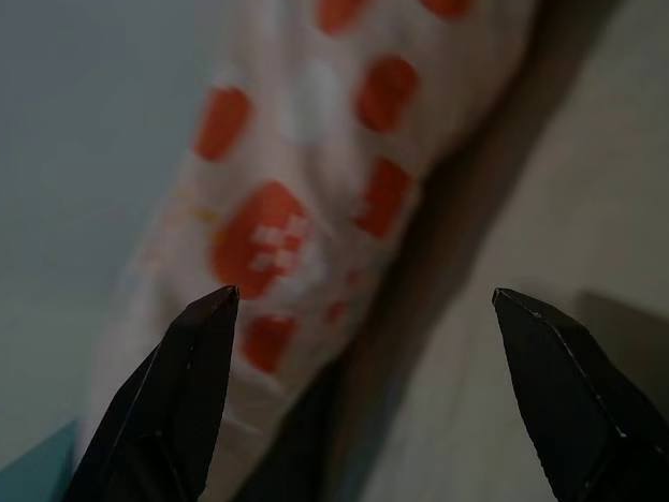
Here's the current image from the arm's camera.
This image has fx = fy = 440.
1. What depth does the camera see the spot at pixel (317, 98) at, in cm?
15.1
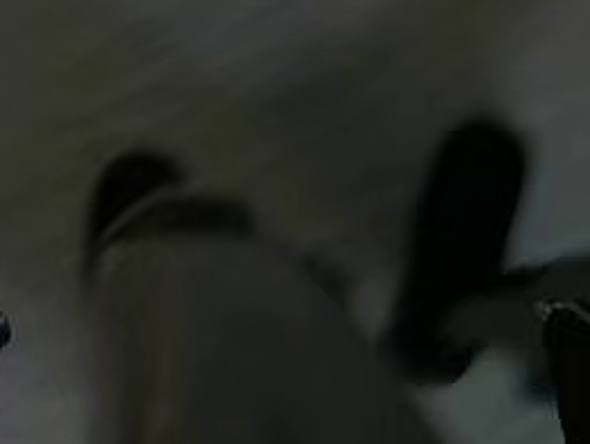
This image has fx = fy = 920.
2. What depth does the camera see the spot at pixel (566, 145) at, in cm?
62.9
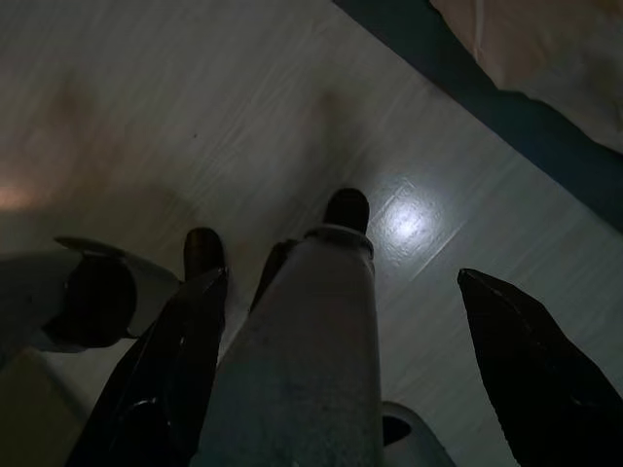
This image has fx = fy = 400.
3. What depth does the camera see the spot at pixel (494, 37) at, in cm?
31.6
